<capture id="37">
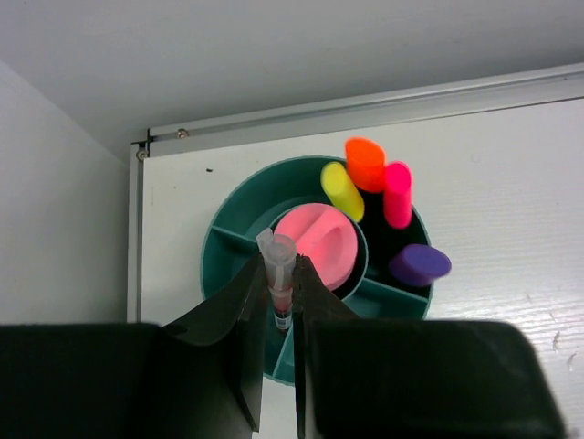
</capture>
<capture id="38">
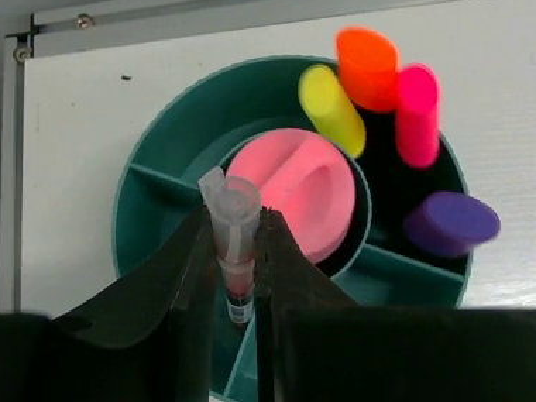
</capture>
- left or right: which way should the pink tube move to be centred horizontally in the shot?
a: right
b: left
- b
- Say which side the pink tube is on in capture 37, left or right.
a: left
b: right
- b
